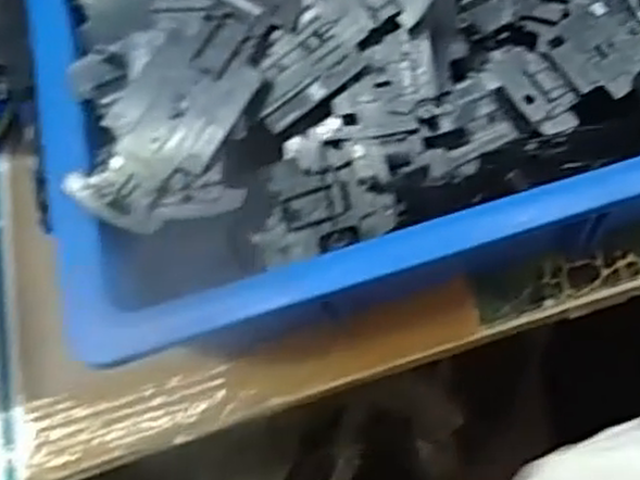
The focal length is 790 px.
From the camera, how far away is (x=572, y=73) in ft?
1.169

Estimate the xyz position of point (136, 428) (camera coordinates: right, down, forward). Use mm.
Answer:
(-88, 93, 442)

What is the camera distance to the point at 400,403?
2.207 feet

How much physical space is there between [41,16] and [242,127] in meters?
0.113

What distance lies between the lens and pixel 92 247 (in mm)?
354

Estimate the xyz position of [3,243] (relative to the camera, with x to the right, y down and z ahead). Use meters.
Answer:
(-0.169, -0.001, 0.488)

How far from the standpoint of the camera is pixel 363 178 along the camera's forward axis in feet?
1.112

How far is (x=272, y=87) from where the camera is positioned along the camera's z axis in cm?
36.6

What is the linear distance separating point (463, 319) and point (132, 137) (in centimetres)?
19.1

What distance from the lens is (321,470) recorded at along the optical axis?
0.670 meters

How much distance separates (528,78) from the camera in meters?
0.357

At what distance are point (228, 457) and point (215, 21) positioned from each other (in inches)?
14.42

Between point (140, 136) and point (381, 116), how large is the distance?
0.338ft

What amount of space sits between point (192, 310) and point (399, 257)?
0.087 meters

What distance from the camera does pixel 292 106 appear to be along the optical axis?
0.363 metres

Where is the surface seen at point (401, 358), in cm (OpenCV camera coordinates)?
(4.6, 6.3, 43.4)

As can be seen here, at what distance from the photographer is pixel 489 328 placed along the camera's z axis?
426mm
